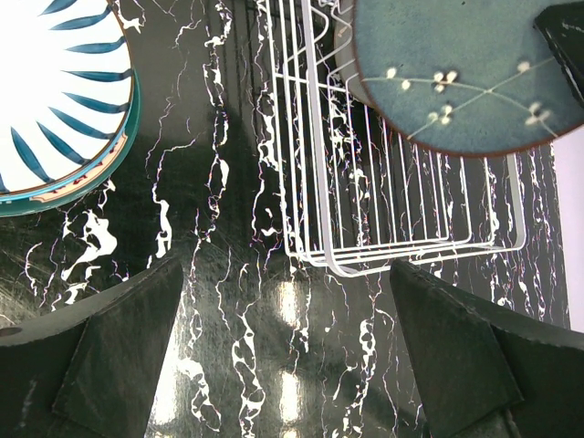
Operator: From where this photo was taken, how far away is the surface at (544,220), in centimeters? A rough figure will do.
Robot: Approximately 71 cm.
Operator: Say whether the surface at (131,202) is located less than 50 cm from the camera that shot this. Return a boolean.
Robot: True
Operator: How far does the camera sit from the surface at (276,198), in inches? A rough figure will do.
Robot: Approximately 15 in.
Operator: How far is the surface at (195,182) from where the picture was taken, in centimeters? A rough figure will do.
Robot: Approximately 34 cm.
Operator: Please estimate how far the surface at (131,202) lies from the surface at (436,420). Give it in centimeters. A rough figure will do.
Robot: Approximately 29 cm.
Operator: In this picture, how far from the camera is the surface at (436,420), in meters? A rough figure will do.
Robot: Approximately 0.11 m.
